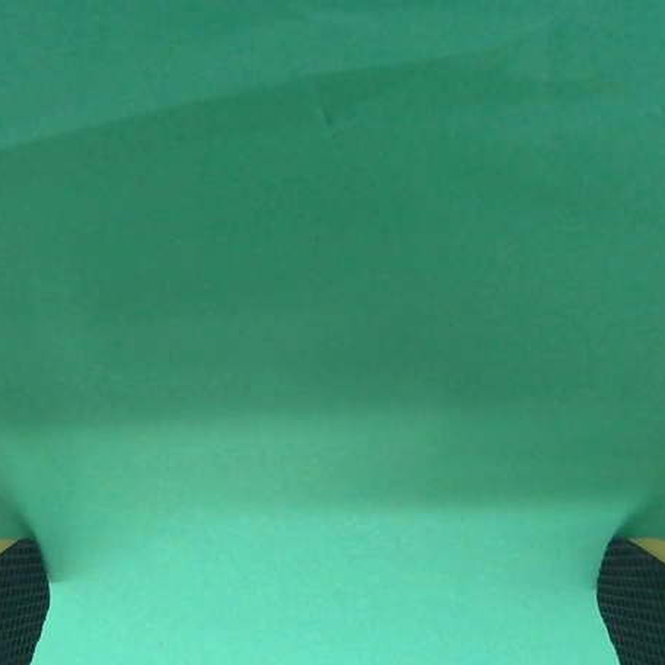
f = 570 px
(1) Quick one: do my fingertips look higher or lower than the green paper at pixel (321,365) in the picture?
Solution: lower
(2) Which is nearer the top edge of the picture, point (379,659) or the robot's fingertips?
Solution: the robot's fingertips
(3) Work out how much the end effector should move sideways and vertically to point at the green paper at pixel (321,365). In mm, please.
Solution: left 0 / up 37
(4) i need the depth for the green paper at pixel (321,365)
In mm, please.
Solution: 76
